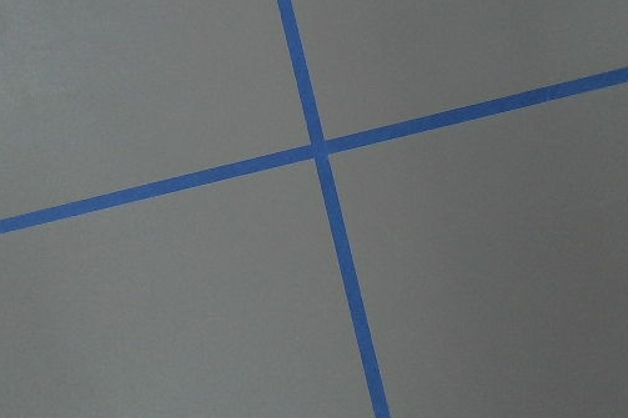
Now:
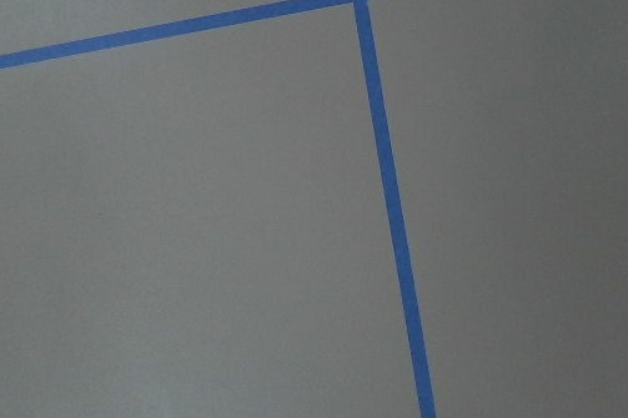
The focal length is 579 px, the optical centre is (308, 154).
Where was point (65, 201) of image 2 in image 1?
[47, 368]
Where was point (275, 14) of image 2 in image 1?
[240, 173]
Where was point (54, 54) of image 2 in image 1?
[28, 222]
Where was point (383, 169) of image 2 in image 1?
[356, 320]
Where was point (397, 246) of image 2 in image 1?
[375, 397]
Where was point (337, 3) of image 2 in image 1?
[299, 159]
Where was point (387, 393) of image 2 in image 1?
out of view
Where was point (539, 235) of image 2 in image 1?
[513, 378]
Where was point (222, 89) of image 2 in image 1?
[194, 249]
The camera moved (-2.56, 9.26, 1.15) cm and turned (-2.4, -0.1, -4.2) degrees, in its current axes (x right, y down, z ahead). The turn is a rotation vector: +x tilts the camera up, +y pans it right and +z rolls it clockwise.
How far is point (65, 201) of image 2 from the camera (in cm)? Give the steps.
In image 1: (47, 368)
Lens distortion: small
Without the rotation = (47, 368) rotated by (2.4, 0.1, 4.2) degrees = (38, 321)
Shift in y = 321 - 201 = 120 px
Pixels from centre = 321 - 154 = 167 px
Depth = (focal length × move down - pixels from centre × move ahead) / shift = (579 × 9.26 - 167 × 1.15) / 120 = (5361.54 - 192.05) / 120 = 5169.49 / 120 = 43.1 cm
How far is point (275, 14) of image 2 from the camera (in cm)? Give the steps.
In image 1: (240, 173)
Lens distortion: small
Without the rotation = (240, 173) rotated by (2.4, 0.1, 4.2) degrees = (241, 144)
Shift in y = 144 - 14 = 130 px
Pixels from centre = 144 - 154 = -10 px
Depth = (focal length × move down - pixels from centre × move ahead) / shift = (579 × 9.26 - (-10) × 1.15) / 130 = (5361.54 - (-11.5)) / 130 = 5373.04 / 130 = 41.3 cm
